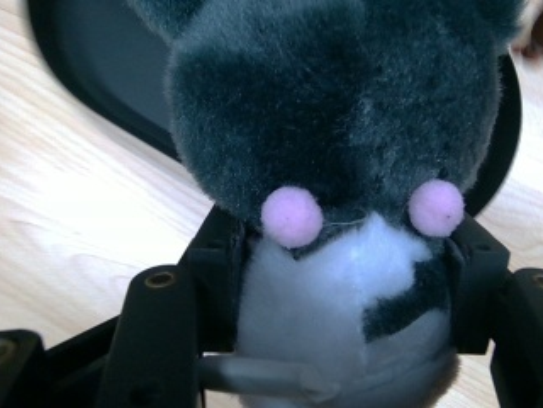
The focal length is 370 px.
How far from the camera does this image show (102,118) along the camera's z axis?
248 mm

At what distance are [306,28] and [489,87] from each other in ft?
0.12

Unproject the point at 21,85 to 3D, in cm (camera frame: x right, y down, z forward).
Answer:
(-16.3, -7.7, 25.4)

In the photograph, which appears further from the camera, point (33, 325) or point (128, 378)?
point (33, 325)

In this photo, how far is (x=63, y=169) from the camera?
252 mm

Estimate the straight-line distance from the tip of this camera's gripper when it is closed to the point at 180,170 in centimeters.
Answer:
15.4

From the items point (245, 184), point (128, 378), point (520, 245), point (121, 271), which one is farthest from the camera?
point (121, 271)

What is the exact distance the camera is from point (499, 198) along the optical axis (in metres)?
0.22

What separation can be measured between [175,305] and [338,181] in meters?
0.04

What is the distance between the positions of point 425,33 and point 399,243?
39mm

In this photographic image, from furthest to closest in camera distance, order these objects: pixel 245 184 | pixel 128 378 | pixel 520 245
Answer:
pixel 520 245 → pixel 245 184 → pixel 128 378

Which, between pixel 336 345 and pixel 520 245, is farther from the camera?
pixel 520 245

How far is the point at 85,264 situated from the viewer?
9.92 inches

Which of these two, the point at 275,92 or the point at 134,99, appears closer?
the point at 275,92

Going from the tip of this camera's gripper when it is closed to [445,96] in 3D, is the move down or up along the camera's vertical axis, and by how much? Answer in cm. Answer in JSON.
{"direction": "up", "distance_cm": 2.6}

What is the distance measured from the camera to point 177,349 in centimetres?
5.6

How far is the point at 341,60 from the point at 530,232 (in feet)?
0.72

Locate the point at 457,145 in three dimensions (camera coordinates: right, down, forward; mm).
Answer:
(36, -11, 68)

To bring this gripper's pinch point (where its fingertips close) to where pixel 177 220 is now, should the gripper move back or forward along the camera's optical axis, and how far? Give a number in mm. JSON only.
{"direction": "forward", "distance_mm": 132}

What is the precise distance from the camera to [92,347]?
2.81 inches

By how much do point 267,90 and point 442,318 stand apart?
0.191ft

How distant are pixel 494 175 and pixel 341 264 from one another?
0.17m

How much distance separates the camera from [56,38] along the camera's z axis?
0.791 feet

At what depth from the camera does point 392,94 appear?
0.06 meters

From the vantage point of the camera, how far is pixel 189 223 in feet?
0.80

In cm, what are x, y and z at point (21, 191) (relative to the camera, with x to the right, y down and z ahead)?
(-16.4, -0.8, 25.6)

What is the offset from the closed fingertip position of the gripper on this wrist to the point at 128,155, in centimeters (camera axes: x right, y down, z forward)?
(-11.0, -3.8, 13.5)
